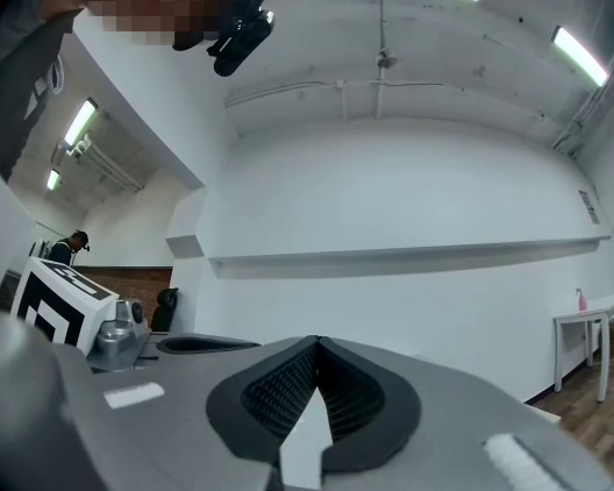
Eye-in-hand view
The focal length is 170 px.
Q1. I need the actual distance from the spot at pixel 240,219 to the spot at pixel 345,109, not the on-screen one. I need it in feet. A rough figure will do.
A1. 5 feet

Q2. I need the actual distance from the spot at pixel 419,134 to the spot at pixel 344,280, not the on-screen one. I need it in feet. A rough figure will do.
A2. 6 feet

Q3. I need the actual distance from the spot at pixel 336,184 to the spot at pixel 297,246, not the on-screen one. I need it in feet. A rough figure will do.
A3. 2 feet

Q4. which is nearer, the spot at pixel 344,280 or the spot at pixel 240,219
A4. the spot at pixel 344,280

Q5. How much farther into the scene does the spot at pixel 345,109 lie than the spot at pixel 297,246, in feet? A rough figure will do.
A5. 1 foot

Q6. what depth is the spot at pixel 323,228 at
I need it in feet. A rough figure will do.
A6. 4 feet

